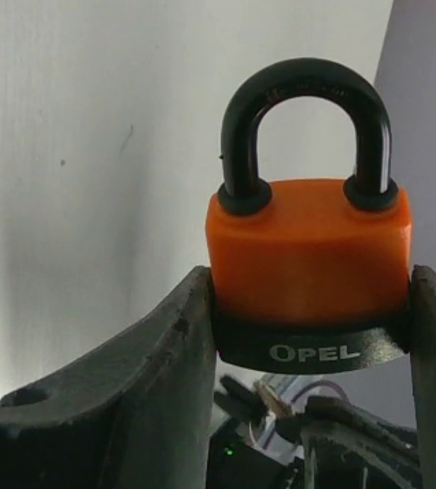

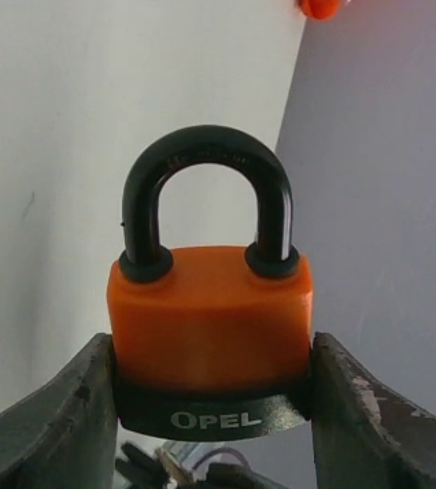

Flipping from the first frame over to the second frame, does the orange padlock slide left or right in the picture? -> left
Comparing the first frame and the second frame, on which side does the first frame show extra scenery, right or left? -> left
